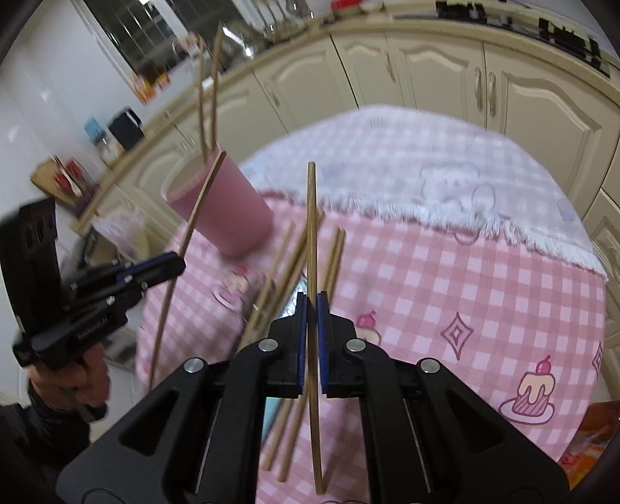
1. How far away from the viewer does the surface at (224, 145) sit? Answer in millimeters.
It's about 1048 mm away.
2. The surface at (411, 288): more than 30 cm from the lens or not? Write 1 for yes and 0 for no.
0
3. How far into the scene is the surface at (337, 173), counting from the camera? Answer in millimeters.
Close to 278 mm.
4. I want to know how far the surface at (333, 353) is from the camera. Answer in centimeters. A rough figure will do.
The camera is 8 cm from the surface at (333, 353).
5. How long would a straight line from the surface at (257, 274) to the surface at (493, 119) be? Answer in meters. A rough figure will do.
Close to 0.74 m.
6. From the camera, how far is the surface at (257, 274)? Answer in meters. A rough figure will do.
The surface at (257, 274) sits about 0.24 m away.
